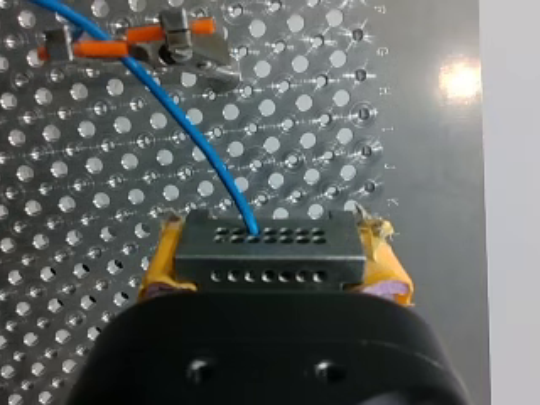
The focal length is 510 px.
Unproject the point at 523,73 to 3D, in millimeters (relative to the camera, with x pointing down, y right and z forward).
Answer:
(-75, 148, 299)

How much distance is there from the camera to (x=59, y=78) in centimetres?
28.7

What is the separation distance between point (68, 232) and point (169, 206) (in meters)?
0.063

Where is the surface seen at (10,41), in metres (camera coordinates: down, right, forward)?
(-0.088, -0.142, 0.283)

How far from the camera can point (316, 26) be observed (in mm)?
292

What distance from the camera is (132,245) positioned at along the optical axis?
1.065 feet

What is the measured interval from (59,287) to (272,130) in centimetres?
16.7

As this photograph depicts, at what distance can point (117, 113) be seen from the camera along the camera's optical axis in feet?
0.977

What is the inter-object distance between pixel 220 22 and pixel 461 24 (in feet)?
0.443

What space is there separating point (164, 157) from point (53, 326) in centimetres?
13.2

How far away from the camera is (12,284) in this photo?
31.7 centimetres

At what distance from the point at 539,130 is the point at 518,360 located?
0.491 feet

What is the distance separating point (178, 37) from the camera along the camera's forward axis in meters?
0.115

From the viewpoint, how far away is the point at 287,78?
0.298 metres

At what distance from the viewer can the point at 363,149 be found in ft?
0.997

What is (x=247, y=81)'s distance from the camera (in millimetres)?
300

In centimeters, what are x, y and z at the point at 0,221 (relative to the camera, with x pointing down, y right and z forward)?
(1.2, -16.0, 30.4)

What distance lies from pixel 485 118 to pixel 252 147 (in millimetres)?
139
